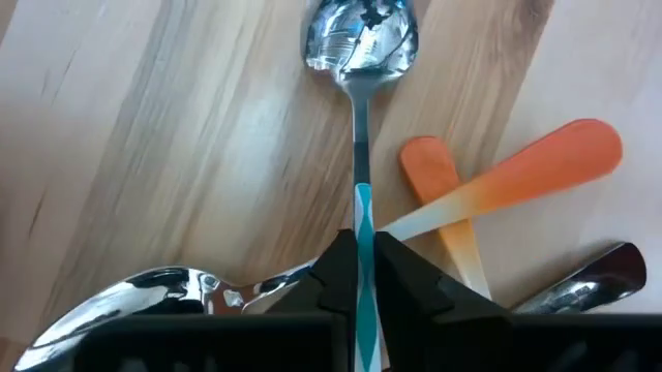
How far is the spoon @ (361,155) from where the picture was taken? No need to be exact. -> 107 mm
How far is the surface at (77,54) from where the picture was taken? No need to be exact. -> 107 mm
How far is the surface at (375,134) from where the picture was taken? No need to be exact. -> 114 mm
How far is the surface at (365,136) from where the picture was taken? No need to be exact. -> 108 mm
How far is the surface at (190,157) from where the picture was taken? No need to be exact. -> 112 mm
